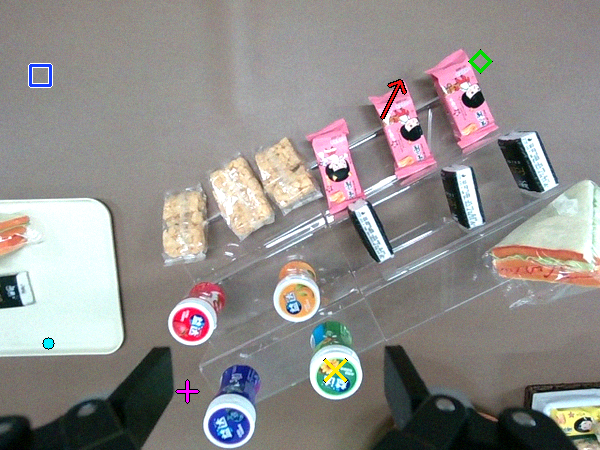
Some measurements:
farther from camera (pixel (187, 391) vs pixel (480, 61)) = pixel (187, 391)
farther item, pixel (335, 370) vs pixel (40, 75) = pixel (40, 75)
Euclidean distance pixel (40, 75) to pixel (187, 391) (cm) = 56.3
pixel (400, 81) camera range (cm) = 54.0
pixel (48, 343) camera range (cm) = 61.4
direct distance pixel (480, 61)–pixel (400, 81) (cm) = 12.4
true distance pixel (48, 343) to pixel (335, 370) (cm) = 53.2
